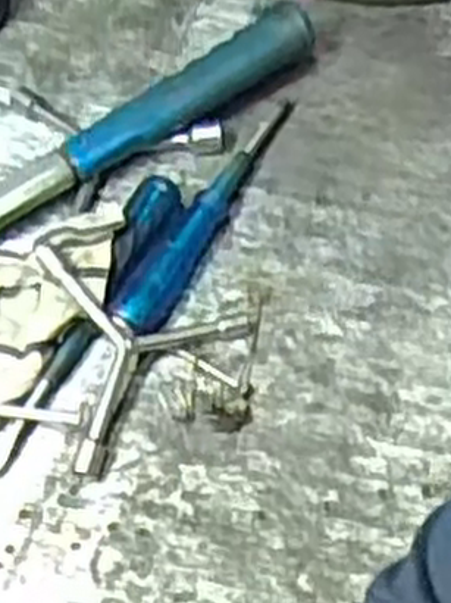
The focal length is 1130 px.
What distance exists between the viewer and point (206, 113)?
2.314ft

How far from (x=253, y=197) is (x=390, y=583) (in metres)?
0.317

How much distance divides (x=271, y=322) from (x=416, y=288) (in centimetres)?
8.4

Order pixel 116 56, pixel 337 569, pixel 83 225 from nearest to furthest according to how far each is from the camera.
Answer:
pixel 337 569
pixel 83 225
pixel 116 56

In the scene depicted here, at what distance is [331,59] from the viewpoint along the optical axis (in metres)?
0.740

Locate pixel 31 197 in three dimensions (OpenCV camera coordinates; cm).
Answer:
(-11.1, -5.9, 64.8)

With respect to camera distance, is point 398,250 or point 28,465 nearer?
point 28,465

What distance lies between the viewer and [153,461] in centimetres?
57.9

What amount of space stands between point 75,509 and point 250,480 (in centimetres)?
8.9

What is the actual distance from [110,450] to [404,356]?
0.164 m

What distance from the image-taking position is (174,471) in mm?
574

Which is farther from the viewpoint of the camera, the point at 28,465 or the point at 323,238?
the point at 323,238

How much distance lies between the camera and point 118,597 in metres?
0.537

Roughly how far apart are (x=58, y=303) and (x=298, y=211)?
0.158 metres

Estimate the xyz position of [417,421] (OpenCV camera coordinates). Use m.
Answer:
(0.099, 0.062, 0.583)

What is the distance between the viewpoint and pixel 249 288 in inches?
24.89

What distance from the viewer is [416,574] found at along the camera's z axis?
403 millimetres

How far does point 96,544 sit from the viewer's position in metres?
0.553

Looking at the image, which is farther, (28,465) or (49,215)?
(49,215)

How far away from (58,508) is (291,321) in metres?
0.162

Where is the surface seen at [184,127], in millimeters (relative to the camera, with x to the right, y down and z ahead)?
(-25, -106, 688)

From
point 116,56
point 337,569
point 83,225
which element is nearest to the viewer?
point 337,569

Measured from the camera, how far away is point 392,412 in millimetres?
586
